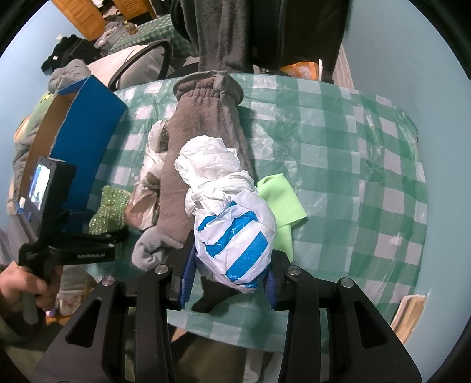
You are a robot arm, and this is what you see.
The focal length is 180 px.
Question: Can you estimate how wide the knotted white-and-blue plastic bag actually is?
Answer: 0.040 m

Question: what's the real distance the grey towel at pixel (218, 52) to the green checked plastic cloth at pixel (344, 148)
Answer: 0.498 m

